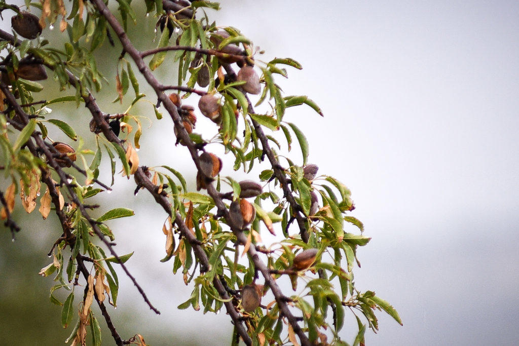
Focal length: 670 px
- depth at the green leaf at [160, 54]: 782 millimeters.
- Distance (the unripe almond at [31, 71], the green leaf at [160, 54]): 147 millimeters.
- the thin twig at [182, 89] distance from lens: 709 millimeters.
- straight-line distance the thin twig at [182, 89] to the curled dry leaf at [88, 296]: 276 millimeters.
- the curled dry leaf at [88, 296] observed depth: 789 millimeters.
